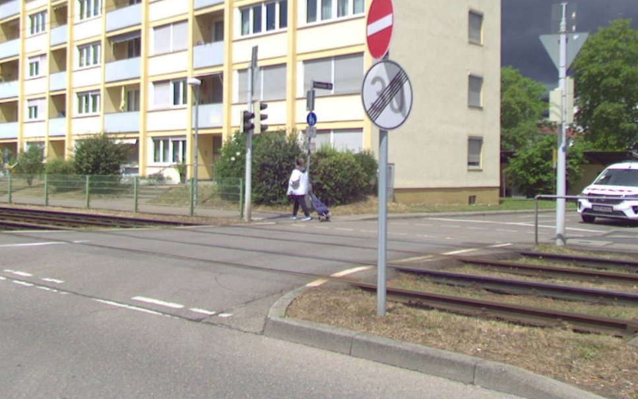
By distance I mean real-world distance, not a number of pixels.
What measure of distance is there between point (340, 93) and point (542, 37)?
1215 cm

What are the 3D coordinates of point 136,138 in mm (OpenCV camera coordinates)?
(-9043, -2944, 32064)

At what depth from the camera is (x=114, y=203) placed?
24357 mm

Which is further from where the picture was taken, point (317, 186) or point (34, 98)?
point (34, 98)

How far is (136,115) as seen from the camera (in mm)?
31930

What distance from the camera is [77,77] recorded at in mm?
36171

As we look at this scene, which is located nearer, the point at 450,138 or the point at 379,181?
the point at 379,181

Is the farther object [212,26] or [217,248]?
[212,26]

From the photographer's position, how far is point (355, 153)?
2347cm

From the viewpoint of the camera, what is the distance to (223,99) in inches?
1159

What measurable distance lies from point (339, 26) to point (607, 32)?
36.7m

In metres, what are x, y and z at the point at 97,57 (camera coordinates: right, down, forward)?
(-12.12, -7.52, 34.92)

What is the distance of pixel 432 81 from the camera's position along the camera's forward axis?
25.6 metres

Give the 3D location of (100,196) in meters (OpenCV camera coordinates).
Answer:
(-9.06, -0.10, 26.83)

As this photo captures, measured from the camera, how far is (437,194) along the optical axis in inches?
1027

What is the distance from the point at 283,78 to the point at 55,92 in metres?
18.2

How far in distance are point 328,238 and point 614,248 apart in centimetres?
515

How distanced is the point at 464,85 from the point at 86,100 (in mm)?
21200

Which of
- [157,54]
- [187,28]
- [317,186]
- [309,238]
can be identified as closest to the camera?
[309,238]

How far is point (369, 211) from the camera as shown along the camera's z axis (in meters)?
20.3

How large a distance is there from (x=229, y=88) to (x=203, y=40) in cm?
349

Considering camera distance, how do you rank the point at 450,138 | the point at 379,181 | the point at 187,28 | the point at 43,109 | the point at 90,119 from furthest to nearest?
the point at 43,109 > the point at 90,119 > the point at 187,28 > the point at 450,138 > the point at 379,181

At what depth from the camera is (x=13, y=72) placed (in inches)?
1719
